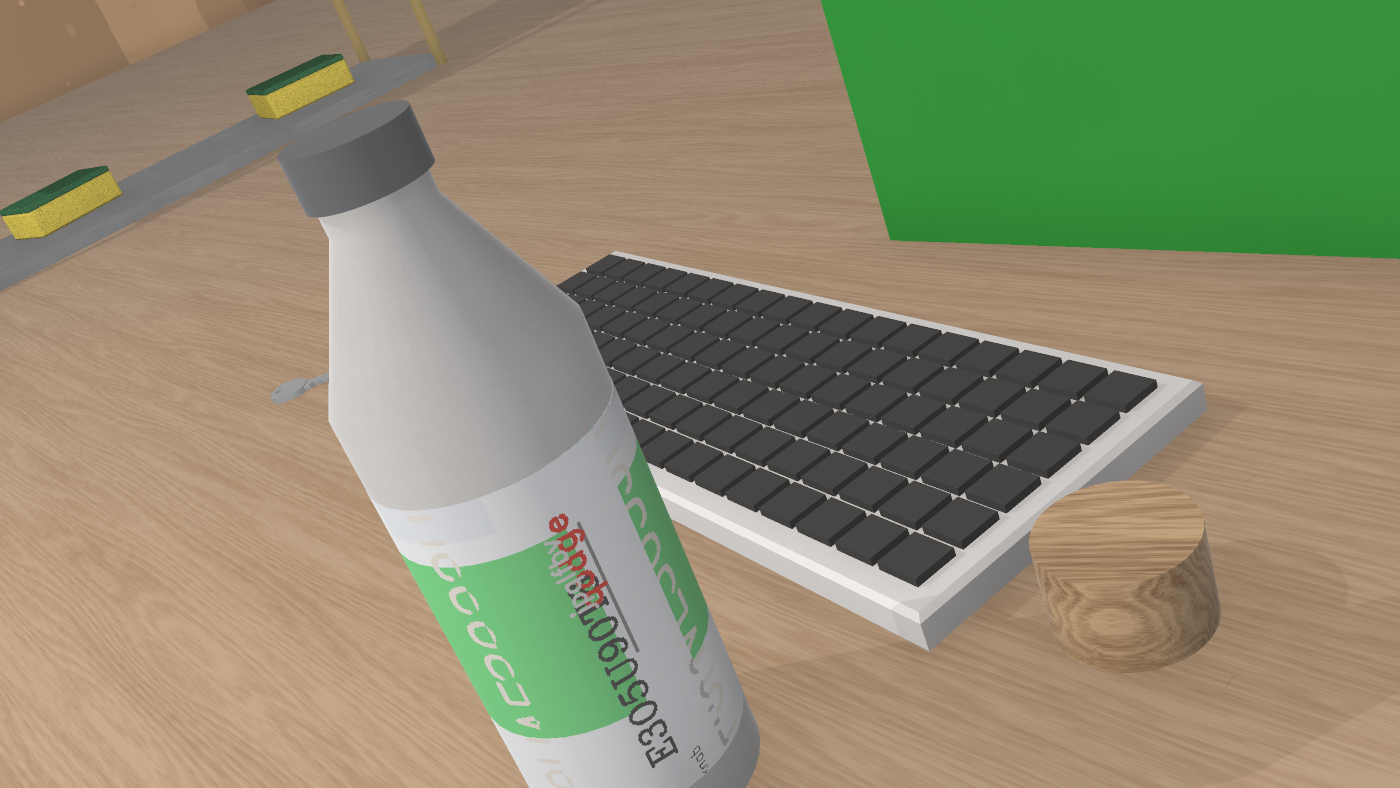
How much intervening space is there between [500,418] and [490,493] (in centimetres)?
1.8

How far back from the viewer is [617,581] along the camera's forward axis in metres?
0.297

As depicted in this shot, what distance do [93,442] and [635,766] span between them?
0.551 m

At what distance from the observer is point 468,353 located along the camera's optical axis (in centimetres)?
26.9

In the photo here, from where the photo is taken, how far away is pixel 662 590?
0.308 meters

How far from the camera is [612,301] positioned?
0.619m

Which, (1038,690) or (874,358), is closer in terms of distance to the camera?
(1038,690)

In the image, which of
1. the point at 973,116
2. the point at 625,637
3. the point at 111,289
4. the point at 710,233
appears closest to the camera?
the point at 625,637

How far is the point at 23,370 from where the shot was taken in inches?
36.71

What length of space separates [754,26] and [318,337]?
512 millimetres

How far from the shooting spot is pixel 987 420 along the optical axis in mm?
421

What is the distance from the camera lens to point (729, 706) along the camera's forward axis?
332 millimetres

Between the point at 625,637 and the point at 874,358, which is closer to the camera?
the point at 625,637

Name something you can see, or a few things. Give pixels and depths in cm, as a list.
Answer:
- keyboard [863, 434]: 43.6 cm
- bottle [513, 479]: 27.7 cm

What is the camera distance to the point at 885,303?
556mm

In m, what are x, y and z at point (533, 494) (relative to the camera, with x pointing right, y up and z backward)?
(-0.036, -0.022, -0.280)

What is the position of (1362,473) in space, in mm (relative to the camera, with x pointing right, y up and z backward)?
(187, -22, -362)

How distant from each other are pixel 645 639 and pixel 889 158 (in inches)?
13.35
